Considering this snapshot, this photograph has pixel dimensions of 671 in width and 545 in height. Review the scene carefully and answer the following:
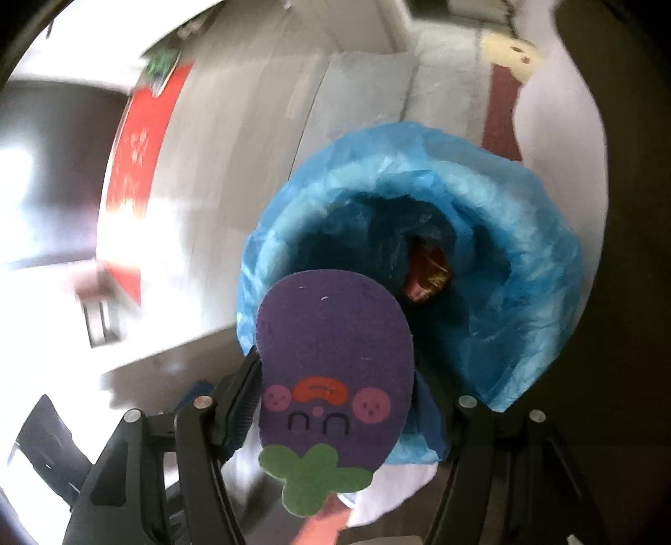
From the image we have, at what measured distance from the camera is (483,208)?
0.122m

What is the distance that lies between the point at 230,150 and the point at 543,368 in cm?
68.9

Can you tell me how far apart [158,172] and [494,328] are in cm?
99.7

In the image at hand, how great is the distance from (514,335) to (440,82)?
46.2 cm

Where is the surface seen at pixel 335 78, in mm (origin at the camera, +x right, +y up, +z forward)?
(5, 425, 409)

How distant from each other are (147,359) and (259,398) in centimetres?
28.7

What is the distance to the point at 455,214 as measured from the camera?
139 mm

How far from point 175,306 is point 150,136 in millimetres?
700

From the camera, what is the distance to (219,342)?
377 mm

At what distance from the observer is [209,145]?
1.868ft

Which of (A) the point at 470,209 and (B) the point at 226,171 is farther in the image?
(B) the point at 226,171

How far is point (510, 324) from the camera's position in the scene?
0.440ft

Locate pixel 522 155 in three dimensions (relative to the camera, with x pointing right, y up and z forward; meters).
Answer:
(0.201, 0.136, 0.193)

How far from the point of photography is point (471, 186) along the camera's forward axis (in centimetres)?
12.0

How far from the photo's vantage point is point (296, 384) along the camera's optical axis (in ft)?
0.312

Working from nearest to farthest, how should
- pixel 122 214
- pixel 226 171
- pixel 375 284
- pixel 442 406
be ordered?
pixel 442 406
pixel 375 284
pixel 226 171
pixel 122 214

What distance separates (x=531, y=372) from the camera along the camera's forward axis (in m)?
0.115

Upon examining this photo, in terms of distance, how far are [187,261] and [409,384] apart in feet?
2.379

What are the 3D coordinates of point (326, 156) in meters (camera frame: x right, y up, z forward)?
(-0.004, 0.081, 0.151)

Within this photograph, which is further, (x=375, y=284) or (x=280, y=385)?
(x=375, y=284)

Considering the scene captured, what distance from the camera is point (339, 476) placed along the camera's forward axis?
0.252 ft

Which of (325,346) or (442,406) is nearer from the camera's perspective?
(442,406)

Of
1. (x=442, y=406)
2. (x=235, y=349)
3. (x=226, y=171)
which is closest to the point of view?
(x=442, y=406)
